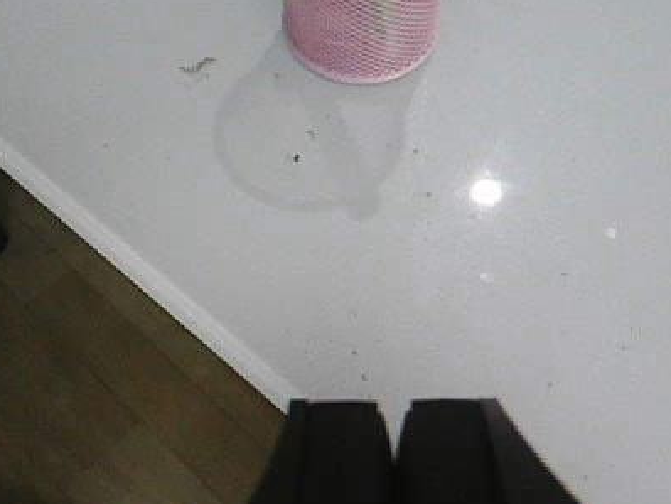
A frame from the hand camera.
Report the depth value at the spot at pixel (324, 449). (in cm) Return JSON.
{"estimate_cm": 10.2}

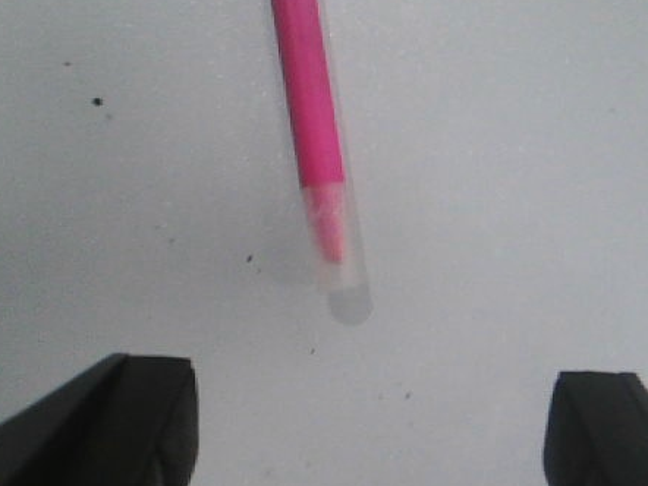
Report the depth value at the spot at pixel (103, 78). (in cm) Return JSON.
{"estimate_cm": 26.4}

